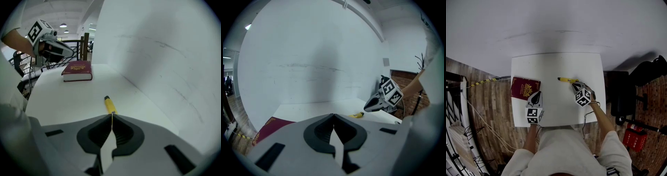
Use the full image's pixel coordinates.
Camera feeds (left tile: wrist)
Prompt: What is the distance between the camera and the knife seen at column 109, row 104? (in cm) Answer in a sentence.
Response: From where the picture was taken, the knife seen at column 109, row 104 is about 20.0 cm away.

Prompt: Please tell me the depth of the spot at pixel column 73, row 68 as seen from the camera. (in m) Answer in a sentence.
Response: The range from the camera to the spot at pixel column 73, row 68 is 0.282 m.

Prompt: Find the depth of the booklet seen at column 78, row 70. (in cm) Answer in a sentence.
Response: Along the camera's viewing axis, the booklet seen at column 78, row 70 is 27.2 cm out.

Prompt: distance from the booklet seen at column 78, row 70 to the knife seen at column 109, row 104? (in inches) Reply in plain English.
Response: Straight-line distance, the booklet seen at column 78, row 70 to the knife seen at column 109, row 104: 9.8 in.

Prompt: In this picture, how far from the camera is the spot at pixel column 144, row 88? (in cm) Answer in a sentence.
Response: The spot at pixel column 144, row 88 has a depth from the camera of 30.4 cm.

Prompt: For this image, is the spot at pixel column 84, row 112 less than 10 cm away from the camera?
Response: No

